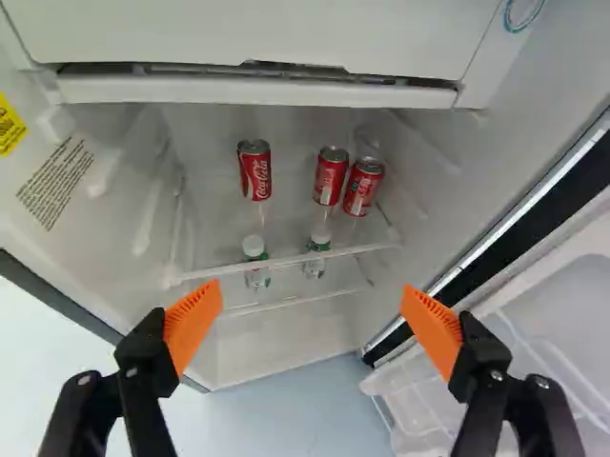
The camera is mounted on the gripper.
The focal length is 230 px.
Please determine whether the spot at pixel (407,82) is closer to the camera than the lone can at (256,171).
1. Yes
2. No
1
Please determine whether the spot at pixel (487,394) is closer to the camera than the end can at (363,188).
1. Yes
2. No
1
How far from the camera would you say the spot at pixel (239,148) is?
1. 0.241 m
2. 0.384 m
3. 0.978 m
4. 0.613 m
2
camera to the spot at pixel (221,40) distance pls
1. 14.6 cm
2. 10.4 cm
1
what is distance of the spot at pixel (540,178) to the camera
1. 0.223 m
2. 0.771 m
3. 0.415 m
1
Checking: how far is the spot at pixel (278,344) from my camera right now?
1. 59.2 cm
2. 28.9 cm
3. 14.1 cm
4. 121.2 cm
1
